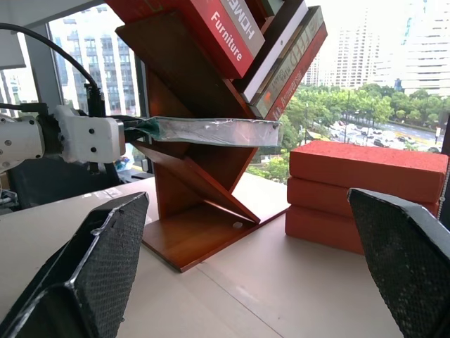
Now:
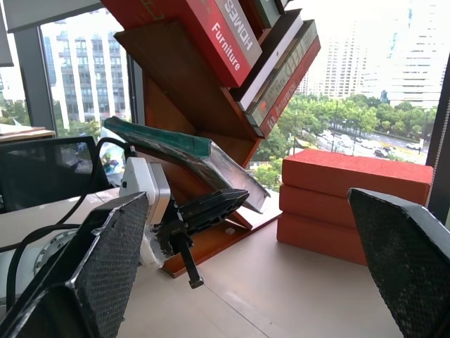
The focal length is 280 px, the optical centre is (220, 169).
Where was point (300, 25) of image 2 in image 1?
[305, 12]
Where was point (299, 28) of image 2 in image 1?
[303, 15]
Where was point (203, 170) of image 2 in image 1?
moved
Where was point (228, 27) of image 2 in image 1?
[228, 15]
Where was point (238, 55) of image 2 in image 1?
[239, 45]
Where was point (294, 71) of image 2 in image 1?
[300, 60]
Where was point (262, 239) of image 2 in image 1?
[270, 233]
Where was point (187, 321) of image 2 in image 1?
[193, 316]
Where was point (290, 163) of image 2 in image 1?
[297, 154]
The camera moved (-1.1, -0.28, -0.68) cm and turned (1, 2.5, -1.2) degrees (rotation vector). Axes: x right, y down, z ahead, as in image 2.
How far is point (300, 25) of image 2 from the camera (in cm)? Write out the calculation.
In image 1: (305, 12)
Lens distortion: small
With the camera's turn undone = (305, 12) rotated by (-1, -2.5, 1.2) degrees = (294, 22)
Parallax in x = 294 - 300 = -6 px, too small to triangulate
Depth by eye: about 47.9 cm
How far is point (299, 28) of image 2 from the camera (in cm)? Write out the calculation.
In image 1: (303, 15)
Lens distortion: small
With the camera's turn undone = (303, 15) rotated by (-1, -2.5, 1.2) degrees = (292, 25)
Parallax in x = 292 - 299 = -7 px, too small to triangulate
Depth by eye: about 47.9 cm
